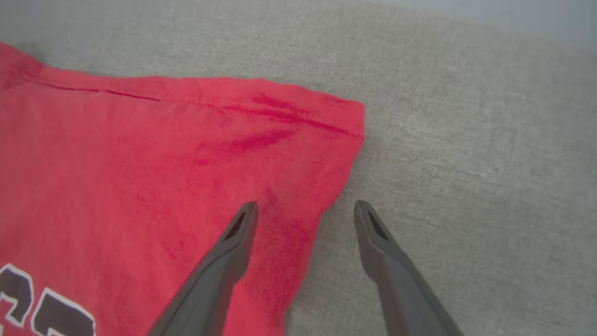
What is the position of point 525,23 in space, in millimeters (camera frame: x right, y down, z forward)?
(122, -78, 125)

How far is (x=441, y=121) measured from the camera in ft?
0.371

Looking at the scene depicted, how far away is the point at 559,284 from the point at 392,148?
8.6 cm

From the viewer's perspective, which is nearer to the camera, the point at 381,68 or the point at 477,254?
the point at 477,254

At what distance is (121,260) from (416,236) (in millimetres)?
162

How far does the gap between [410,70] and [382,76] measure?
0.045ft

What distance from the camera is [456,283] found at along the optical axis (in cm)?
9.3

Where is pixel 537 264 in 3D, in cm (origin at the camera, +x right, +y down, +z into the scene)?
(9.8, 3.9, 8.8)

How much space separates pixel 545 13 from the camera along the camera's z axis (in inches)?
4.80

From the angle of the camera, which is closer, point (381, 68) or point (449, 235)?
point (449, 235)

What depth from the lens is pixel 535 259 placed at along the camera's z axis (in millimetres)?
89

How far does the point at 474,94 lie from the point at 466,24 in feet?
0.140

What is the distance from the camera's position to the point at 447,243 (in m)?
0.098

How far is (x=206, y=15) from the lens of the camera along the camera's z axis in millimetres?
162

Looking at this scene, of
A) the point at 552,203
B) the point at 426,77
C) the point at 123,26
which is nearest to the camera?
the point at 552,203

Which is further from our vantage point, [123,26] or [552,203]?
[123,26]

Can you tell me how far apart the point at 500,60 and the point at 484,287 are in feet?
0.355

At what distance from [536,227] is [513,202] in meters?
0.013

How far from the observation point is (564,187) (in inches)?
3.65

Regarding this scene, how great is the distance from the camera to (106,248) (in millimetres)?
138

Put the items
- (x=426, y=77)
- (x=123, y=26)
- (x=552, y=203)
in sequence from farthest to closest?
(x=123, y=26)
(x=426, y=77)
(x=552, y=203)

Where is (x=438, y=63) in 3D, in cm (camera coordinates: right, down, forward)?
(7.1, -5.3, 12.1)

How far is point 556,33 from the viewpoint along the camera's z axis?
0.115 metres
